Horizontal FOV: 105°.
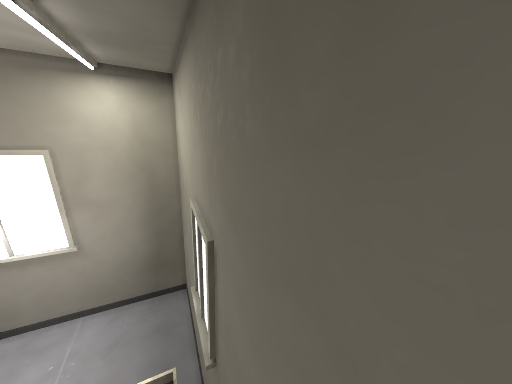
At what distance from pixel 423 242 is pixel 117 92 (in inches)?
89.37

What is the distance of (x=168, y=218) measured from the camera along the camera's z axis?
2269mm

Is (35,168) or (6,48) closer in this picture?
(6,48)

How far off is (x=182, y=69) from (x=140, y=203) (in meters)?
1.49

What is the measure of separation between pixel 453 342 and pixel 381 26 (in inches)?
8.43

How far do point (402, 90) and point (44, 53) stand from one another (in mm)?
2343

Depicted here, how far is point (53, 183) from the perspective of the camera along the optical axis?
1.72 metres

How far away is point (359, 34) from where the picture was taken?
0.16 m

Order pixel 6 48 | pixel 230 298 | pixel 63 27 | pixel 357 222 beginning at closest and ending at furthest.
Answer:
pixel 357 222 → pixel 230 298 → pixel 63 27 → pixel 6 48

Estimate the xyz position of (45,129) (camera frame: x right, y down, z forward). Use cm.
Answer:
(-172.5, -51.2, 161.5)

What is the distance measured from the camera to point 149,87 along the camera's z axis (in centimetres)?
181.6

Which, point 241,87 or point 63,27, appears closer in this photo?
point 241,87

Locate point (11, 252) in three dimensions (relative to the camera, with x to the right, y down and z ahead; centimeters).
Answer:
(-217.2, 53.7, 175.1)

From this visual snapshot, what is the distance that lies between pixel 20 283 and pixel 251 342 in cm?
268.5

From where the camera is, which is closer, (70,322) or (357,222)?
(357,222)

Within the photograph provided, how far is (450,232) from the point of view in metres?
0.12

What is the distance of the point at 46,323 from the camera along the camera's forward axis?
2064mm

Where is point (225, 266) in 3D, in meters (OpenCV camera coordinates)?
(-0.096, 0.236, 0.624)

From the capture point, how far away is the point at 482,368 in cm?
10.9

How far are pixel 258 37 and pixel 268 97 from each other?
10.1cm

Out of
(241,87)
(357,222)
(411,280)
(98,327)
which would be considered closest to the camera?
(411,280)

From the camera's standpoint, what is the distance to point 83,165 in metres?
1.79

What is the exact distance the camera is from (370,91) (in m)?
0.15
